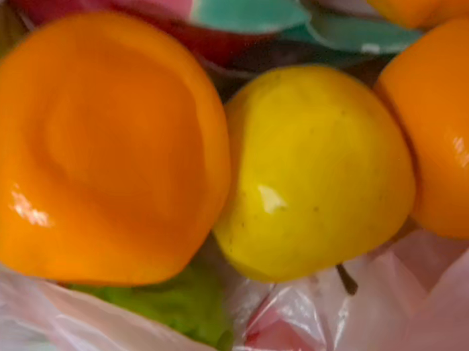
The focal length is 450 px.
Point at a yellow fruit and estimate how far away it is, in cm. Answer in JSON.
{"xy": [311, 173], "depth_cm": 13.5}
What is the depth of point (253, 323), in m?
0.20
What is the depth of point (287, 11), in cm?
15.6
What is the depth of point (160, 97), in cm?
12.2
